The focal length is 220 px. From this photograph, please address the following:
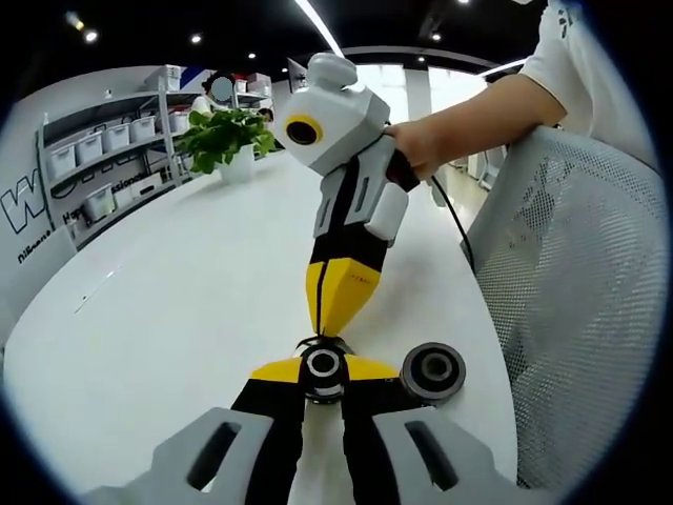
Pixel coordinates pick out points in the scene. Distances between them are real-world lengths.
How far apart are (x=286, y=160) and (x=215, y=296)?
94.6 centimetres

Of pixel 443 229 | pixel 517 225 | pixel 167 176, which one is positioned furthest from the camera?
pixel 167 176

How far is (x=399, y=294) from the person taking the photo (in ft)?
0.64

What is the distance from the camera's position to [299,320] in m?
0.18

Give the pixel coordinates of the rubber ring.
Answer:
[313,343]

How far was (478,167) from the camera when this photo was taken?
3004 millimetres

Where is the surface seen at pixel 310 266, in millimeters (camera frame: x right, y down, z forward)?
(-15, 8, 159)

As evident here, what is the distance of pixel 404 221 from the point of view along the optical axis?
0.32 metres

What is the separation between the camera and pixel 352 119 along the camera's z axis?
124 millimetres

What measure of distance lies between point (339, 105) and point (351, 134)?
0.02 meters

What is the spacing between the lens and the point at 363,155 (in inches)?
5.85

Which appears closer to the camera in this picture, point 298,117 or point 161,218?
point 298,117

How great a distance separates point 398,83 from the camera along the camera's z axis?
388.1 cm

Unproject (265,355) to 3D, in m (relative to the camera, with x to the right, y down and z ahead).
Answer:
(-0.050, 0.076, 0.152)

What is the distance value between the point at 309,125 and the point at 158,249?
38.5 cm

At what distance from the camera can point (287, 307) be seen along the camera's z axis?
7.67 inches

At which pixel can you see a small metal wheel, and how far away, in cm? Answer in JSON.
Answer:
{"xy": [323, 365], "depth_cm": 12.1}

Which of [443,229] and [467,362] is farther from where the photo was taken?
[443,229]

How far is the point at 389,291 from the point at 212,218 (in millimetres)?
401
